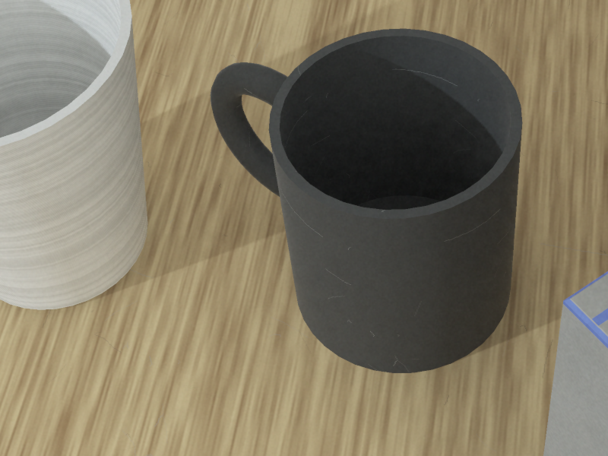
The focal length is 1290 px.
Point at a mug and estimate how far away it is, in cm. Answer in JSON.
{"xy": [388, 155], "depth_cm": 42.0}
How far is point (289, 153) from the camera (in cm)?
37.9
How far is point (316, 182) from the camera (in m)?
0.411
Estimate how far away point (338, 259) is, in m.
0.359
